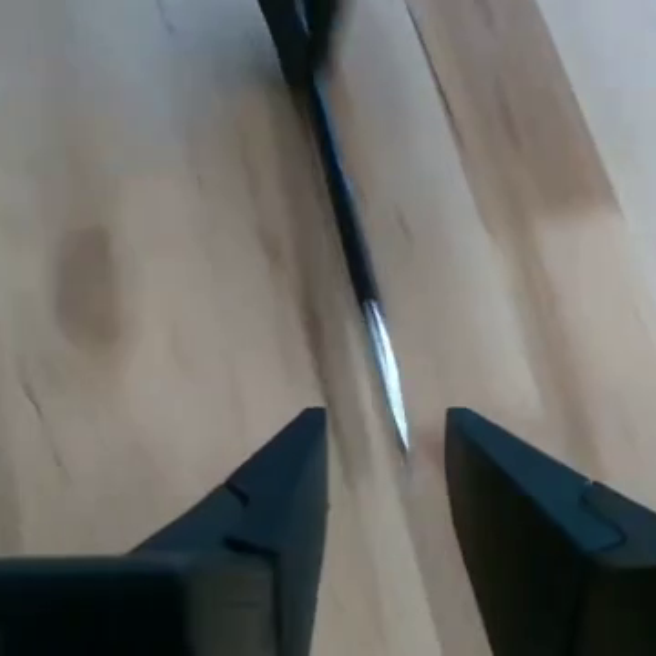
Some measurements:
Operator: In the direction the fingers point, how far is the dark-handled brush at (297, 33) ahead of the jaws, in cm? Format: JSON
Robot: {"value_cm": 9.2}
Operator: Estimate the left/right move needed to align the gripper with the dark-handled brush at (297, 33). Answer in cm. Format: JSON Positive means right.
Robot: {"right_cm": -2.3}
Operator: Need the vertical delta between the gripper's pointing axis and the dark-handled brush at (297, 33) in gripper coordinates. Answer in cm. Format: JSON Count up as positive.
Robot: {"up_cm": 7.5}
